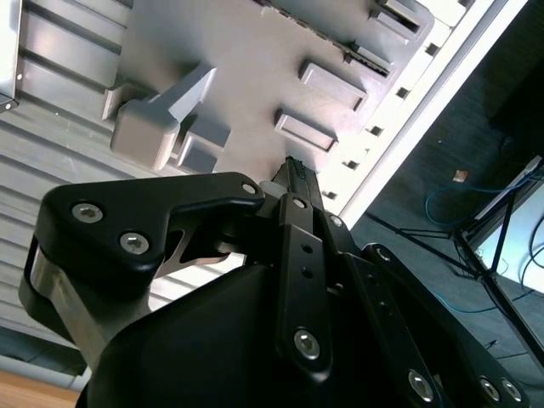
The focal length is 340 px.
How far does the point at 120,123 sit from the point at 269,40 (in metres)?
0.156

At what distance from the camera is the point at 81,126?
0.324 m

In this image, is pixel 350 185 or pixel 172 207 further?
pixel 350 185

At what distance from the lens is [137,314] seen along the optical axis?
74mm

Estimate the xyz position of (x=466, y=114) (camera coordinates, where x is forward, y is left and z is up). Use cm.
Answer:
(110.8, -64.8, 28.9)

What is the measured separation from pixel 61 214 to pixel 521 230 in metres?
1.471

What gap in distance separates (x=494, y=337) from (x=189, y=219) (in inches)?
84.29

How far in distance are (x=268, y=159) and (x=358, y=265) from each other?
23.6 cm

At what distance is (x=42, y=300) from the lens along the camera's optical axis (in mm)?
85

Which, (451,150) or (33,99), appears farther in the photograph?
(451,150)

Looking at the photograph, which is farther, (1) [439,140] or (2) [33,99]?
(1) [439,140]

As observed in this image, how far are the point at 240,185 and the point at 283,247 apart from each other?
1.29 inches

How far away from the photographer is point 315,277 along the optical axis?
87 millimetres

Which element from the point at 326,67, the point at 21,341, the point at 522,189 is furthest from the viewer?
the point at 522,189

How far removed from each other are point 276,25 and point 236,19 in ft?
0.105

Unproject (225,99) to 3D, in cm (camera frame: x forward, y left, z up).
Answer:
(29.7, 4.0, 9.0)

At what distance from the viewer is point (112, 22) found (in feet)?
0.902

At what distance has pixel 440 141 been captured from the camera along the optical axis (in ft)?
3.814

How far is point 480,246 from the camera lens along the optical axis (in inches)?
48.12

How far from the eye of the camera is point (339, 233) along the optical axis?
0.123 metres

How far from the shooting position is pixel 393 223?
135.6cm

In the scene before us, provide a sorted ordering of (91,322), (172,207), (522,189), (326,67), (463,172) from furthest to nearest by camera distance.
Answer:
1. (463,172)
2. (522,189)
3. (326,67)
4. (172,207)
5. (91,322)

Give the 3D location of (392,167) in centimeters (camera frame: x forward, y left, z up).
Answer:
(33.3, -12.0, 3.4)
